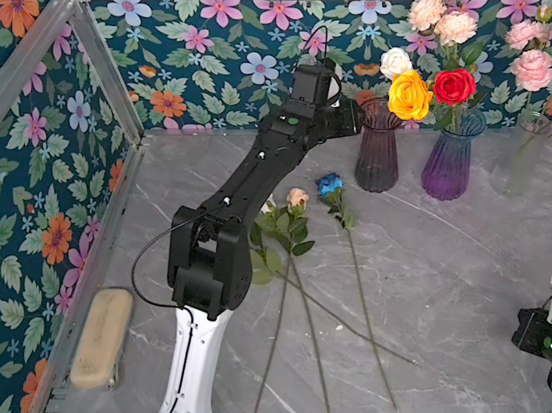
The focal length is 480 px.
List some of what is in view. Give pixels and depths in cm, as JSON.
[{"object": "large red rose stem", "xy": [455, 87], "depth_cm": 69.4}, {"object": "orange rose flower stem", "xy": [410, 97], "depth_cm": 70.0}, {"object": "white rosebud flower stem", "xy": [394, 60], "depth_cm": 74.5}, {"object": "clear ribbed glass vase", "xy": [524, 159], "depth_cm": 102.7}, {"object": "pink carnation flower stem", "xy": [533, 64], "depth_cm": 87.4}, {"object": "purple glass vase", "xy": [447, 170], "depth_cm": 102.0}]
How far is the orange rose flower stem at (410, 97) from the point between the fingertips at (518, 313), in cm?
42.7
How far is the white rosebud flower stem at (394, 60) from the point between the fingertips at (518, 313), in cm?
48.0
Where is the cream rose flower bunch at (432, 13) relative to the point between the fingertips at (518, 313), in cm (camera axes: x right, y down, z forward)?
-13.7, -53.7, 5.4
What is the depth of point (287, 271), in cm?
97.4
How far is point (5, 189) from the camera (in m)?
0.801
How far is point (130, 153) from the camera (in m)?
1.241
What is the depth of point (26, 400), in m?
0.860
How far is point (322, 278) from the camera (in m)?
0.970
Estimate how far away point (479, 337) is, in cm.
89.3
